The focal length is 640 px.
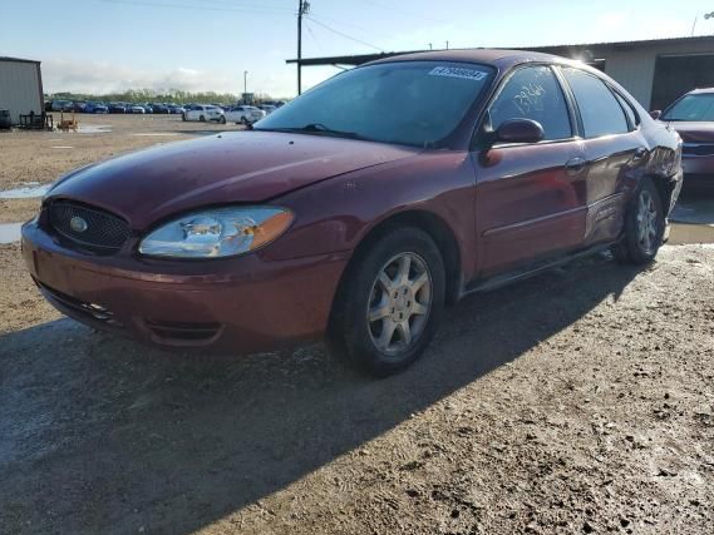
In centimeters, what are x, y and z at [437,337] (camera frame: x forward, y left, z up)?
(385, -48, -42)

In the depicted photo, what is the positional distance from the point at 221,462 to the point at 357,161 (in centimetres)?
149

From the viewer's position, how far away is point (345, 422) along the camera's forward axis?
112 inches

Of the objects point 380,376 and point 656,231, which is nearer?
point 380,376

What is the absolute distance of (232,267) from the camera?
2.56 metres

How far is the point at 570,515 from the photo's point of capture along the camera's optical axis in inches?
88.6

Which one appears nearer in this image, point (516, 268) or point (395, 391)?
point (395, 391)

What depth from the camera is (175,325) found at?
2649 millimetres

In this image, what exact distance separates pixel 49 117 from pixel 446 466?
126 ft

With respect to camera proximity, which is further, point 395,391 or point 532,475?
point 395,391

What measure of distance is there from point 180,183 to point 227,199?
29 cm

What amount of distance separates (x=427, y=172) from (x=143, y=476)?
1887mm

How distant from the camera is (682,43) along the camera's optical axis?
20271 mm

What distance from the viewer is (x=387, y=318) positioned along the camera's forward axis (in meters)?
3.20

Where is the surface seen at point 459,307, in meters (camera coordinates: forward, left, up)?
(4.38, -0.70, -0.27)

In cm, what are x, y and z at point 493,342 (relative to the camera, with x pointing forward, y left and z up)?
(379, -81, -44)

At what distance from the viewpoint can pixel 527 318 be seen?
4.20 meters

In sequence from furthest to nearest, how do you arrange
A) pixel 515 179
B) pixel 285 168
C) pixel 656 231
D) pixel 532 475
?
pixel 656 231 → pixel 515 179 → pixel 285 168 → pixel 532 475

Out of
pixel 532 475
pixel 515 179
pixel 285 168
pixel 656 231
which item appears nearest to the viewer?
pixel 532 475

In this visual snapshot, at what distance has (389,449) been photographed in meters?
2.65

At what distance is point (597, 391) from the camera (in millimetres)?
3191

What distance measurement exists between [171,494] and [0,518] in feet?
1.84

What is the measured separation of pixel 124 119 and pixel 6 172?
143ft
